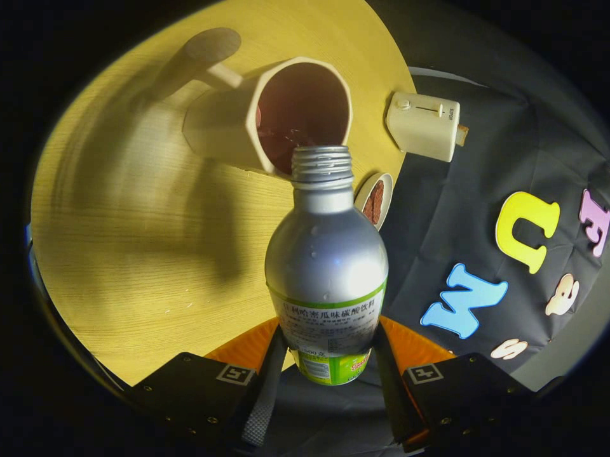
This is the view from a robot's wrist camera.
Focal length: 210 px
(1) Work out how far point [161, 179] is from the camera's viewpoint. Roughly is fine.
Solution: 16 centimeters
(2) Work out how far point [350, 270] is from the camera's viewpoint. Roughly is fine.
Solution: 8 centimeters
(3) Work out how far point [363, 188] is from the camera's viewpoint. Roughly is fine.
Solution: 43 centimeters
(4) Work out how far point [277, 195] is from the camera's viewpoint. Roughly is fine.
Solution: 28 centimeters
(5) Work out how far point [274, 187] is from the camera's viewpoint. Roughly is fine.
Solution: 27 centimeters
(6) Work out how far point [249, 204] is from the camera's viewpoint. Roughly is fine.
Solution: 25 centimeters
